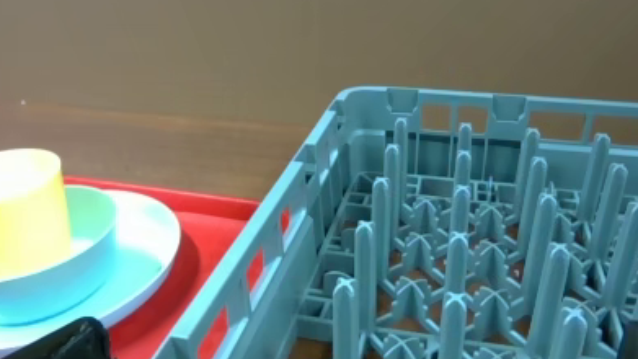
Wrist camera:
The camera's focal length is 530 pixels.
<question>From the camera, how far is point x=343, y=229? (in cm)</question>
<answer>43.8 centimetres</answer>
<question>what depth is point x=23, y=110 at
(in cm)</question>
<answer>75.2 centimetres</answer>
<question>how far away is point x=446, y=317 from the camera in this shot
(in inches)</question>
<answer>9.8 inches</answer>
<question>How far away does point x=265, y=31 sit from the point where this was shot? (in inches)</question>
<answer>24.5 inches</answer>
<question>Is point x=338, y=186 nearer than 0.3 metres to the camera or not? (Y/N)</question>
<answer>N</answer>
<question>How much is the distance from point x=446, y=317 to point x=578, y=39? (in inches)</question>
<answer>16.2 inches</answer>
